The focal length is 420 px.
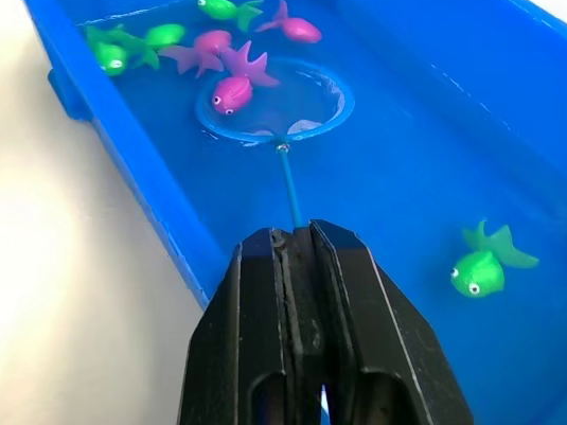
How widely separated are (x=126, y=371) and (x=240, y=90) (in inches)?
5.03

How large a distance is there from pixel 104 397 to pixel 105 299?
1.49 inches

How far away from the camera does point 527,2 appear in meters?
0.19

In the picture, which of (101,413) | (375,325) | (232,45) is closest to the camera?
(375,325)

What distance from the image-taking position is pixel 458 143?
8.46 inches

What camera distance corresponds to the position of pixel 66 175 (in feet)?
0.65

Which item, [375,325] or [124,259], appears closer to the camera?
[375,325]

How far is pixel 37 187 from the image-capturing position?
196 mm

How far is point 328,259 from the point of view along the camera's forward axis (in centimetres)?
7.2

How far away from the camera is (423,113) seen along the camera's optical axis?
8.86 inches

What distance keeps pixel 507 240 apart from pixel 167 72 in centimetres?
18.3

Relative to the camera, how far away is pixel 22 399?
14.6 centimetres

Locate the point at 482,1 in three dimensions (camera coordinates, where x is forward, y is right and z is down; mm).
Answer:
(197, 95, -101)

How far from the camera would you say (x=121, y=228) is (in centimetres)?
18.5

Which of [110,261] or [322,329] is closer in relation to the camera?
[322,329]

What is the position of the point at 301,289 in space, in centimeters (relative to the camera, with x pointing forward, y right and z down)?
(7.0, 0.3, 1.3)

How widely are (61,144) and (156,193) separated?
0.435 ft

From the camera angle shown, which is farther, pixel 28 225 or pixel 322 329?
pixel 28 225

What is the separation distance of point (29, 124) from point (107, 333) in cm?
12.8

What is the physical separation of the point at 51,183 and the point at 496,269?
201 mm

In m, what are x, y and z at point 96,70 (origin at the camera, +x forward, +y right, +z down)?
(0.133, -0.062, -0.047)

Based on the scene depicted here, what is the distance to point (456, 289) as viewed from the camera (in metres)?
0.17

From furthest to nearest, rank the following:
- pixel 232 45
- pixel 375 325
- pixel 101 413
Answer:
pixel 232 45, pixel 101 413, pixel 375 325
